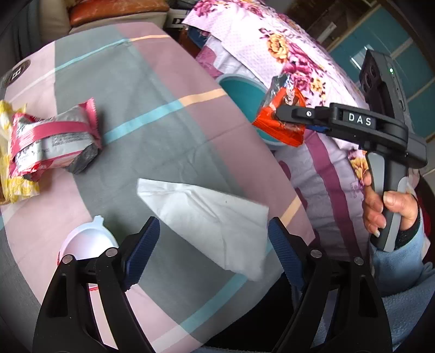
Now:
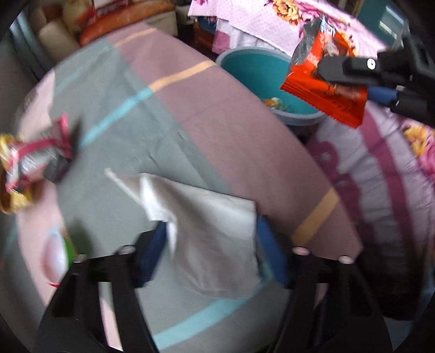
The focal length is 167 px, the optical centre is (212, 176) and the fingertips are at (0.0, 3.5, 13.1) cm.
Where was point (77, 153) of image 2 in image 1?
[105, 146]
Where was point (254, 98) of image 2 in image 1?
[254, 129]
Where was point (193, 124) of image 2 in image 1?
[219, 143]
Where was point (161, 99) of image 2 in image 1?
[192, 115]
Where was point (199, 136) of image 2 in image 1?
[224, 153]
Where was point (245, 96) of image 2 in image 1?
[248, 126]
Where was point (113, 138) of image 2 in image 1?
[150, 140]
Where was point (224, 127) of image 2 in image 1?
[238, 149]
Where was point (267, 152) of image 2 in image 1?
[263, 170]
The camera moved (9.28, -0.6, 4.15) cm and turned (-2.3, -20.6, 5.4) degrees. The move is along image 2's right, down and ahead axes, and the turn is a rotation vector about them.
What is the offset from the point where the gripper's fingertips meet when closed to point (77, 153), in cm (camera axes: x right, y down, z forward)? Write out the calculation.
Match in image 1: (105, 146)
Lens distortion: too large to triangulate
Depth ≈ 13.8 cm
Right of the camera ≈ -15.0 cm
Down from the camera ≈ -2.6 cm
Offset = (right, down, depth) - fingertips = (-15.0, -2.6, 13.8) - (0.0, 3.5, 13.1) = (-15.0, -6.1, 0.7) cm
Between the fingers? no
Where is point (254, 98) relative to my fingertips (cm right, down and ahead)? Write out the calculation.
Match in image 1: (254, 129)
Lens distortion: significant, but it mostly cancels in the depth
With the camera's turn undone = (254, 129) rotated by (2.3, 20.6, -5.4) degrees = (322, 105)
Disparity in x = 322 - 254 = 68 px
Pixels from centre = 322 - 212 = 110 px
Depth = (focal length · move right - pixels from centre · move ahead) / disparity = (167 · 9.28 - 110 · 4.15) / 68 = (1549.76 - 456.5) / 68 = 1093.26 / 68 = 16.1 cm
Right of the camera ≈ 4.5 cm
Down from the camera ≈ -8.4 cm
Offset = (right, down, depth) - fingertips = (4.5, -8.4, 16.1) - (0.0, 3.5, 13.1) = (4.5, -11.9, 3.0) cm
Between the fingers? no
